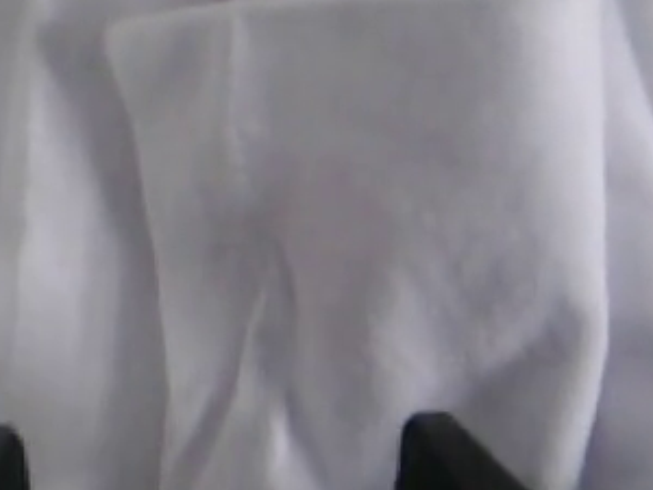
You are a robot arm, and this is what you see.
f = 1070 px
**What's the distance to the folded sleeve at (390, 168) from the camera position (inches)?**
5.9

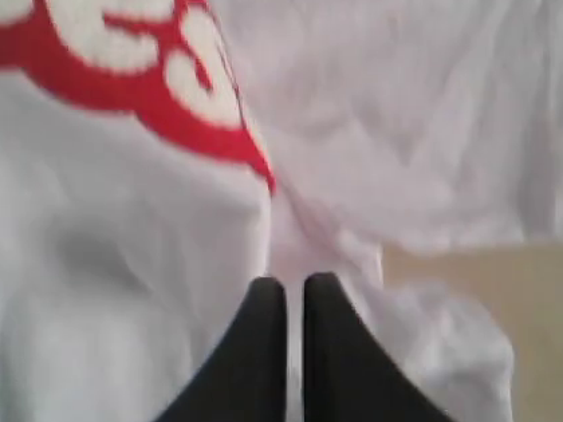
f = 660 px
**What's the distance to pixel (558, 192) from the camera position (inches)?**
10.2

